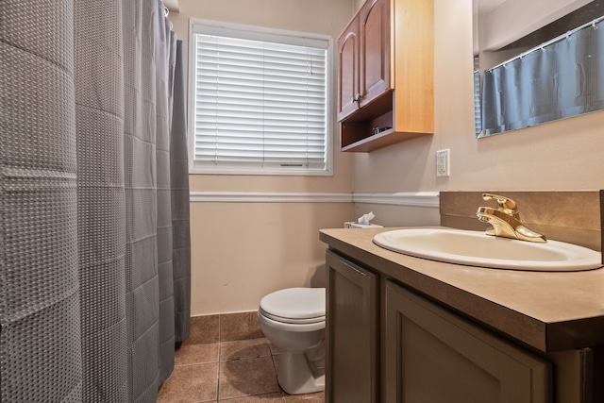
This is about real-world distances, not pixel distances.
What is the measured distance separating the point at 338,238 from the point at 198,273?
1.32m

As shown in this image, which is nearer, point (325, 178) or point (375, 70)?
point (375, 70)

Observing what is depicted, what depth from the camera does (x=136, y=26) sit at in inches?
41.6

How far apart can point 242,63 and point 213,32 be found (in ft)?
0.87

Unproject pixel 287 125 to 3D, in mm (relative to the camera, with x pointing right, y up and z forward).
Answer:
(-108, 558, 2100)

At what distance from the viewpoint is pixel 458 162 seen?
1181mm

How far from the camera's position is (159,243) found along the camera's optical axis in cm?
137

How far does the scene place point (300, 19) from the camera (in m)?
2.09

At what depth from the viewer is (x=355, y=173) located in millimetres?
2168

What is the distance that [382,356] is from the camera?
0.68m

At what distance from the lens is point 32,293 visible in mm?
406

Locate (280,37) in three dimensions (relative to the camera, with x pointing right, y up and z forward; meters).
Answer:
(-0.15, 1.19, 2.06)

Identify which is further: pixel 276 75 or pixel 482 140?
pixel 276 75

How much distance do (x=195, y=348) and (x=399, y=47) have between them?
6.76 feet

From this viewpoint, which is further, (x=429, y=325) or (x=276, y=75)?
(x=276, y=75)

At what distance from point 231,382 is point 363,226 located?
111 centimetres

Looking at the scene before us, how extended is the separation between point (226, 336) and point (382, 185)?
56.8 inches

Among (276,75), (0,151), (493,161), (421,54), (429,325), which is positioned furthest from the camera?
(276,75)

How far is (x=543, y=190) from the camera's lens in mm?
844

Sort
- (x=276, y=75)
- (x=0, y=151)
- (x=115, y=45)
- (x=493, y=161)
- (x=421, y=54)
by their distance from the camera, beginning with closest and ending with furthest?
(x=0, y=151) → (x=115, y=45) → (x=493, y=161) → (x=421, y=54) → (x=276, y=75)

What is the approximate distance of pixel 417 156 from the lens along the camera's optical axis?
1.44 metres

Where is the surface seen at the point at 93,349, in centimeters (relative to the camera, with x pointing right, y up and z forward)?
(-53, -38, 72)

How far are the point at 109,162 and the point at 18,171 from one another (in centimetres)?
39
